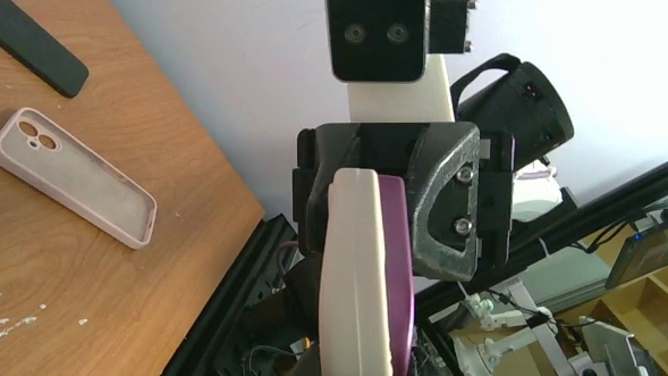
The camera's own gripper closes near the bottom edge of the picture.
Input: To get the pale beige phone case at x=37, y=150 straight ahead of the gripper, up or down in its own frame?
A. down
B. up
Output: A
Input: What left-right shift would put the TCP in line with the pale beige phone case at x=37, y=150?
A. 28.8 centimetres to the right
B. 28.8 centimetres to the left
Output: B
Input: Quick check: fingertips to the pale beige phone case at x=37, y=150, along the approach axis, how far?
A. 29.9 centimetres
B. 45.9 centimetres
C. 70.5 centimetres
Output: A
